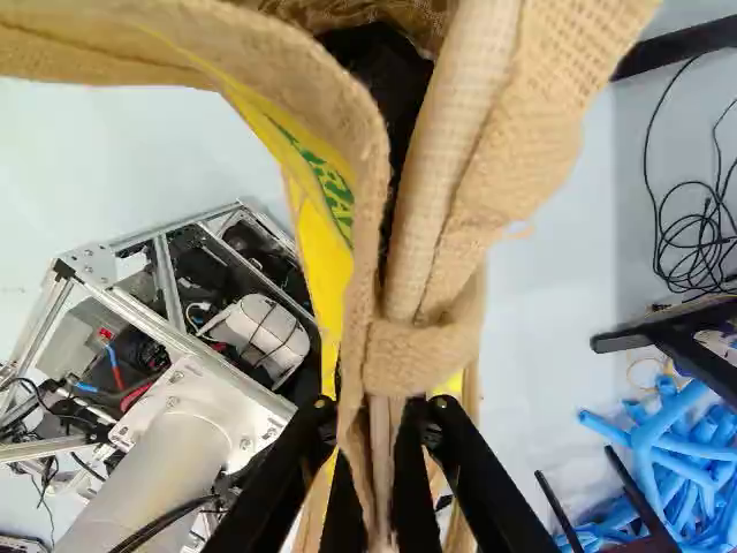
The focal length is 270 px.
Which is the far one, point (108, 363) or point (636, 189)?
point (636, 189)

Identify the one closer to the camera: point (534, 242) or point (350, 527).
point (350, 527)

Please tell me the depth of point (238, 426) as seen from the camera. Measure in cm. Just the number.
40.9

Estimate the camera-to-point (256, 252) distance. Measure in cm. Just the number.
75.5

